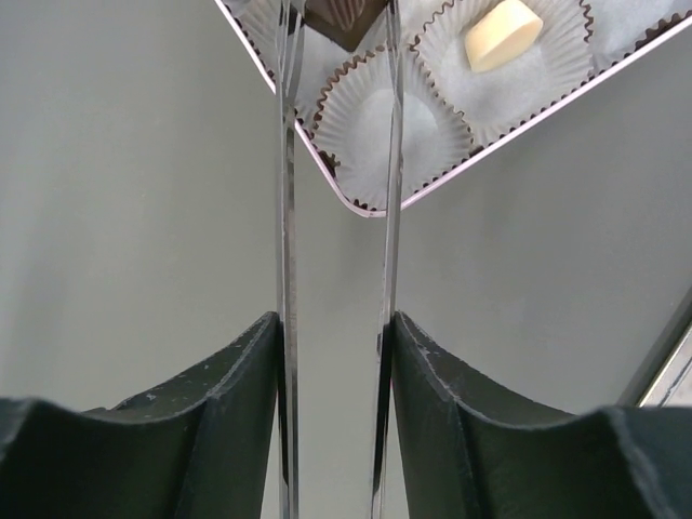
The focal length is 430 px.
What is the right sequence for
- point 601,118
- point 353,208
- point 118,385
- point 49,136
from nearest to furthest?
point 353,208 < point 601,118 < point 49,136 < point 118,385

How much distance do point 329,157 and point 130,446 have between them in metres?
0.158

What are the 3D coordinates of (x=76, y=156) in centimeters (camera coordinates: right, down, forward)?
(-15.5, -6.1, 24.1)

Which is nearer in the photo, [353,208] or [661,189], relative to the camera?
[353,208]

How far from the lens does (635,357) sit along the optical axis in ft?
0.755

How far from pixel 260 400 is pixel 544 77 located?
180 millimetres

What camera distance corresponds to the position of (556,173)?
0.716 ft

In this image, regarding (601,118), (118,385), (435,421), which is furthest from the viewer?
(118,385)

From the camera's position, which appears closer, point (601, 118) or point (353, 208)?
point (353, 208)

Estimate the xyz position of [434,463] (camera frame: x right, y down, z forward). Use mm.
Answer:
(16, 37, 79)

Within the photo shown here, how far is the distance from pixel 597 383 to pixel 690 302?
6.4cm

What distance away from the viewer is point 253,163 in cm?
23.2

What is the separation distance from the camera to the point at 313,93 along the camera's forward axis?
0.613 feet

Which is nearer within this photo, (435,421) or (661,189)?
(435,421)

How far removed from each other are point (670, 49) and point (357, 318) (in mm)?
206

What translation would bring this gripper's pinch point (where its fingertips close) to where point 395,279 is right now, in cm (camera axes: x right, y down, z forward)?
(3.1, -1.1, 8.5)

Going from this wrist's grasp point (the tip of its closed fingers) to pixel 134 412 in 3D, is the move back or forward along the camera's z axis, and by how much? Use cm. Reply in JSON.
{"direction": "back", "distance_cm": 8.5}

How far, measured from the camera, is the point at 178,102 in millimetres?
230

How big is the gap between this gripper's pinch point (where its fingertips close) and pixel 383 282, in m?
0.090

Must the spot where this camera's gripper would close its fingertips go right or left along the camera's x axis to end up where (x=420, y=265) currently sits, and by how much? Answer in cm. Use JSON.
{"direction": "right", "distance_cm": 4.4}

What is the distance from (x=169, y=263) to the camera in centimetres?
24.6

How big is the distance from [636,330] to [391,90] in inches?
7.19

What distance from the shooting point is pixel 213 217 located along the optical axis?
0.785 feet

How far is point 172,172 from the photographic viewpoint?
9.33 inches

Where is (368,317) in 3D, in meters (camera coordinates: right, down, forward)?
(0.013, 0.031, 0.241)

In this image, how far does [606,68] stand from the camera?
17.0 centimetres

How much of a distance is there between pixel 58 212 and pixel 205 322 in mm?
108
